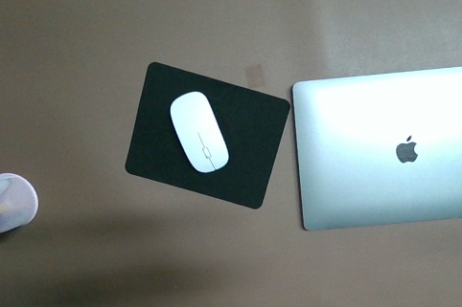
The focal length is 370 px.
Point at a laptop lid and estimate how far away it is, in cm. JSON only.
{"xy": [412, 146], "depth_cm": 52.1}
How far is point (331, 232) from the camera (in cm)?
55.0
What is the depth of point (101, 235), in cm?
55.7
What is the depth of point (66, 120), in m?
0.528
